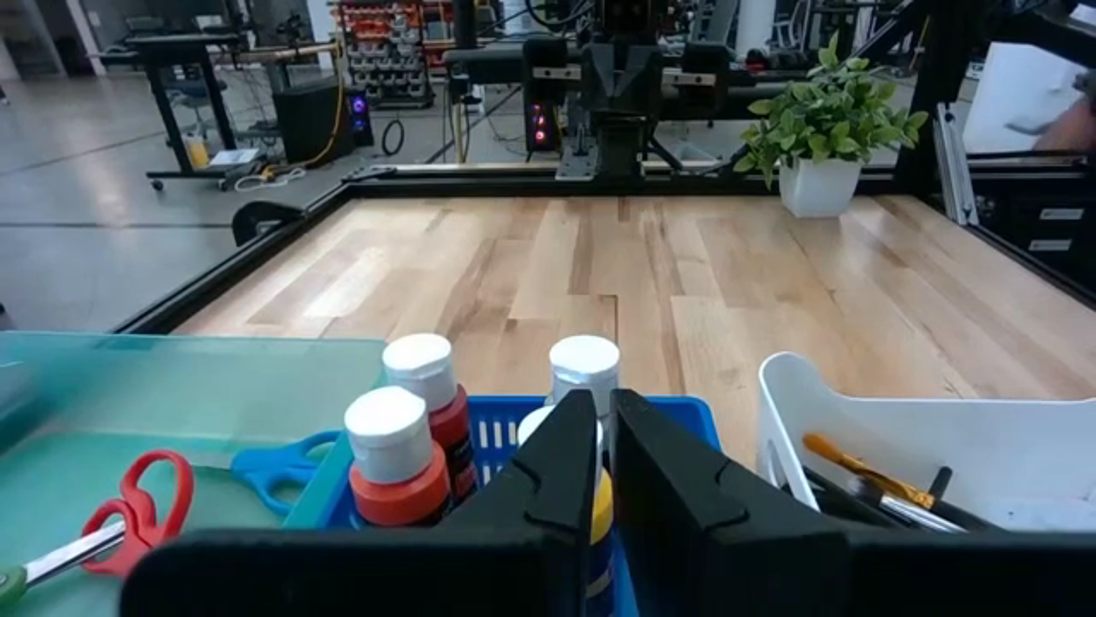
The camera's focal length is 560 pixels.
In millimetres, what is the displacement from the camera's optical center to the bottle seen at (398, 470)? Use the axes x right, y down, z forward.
(-50, 51, 180)
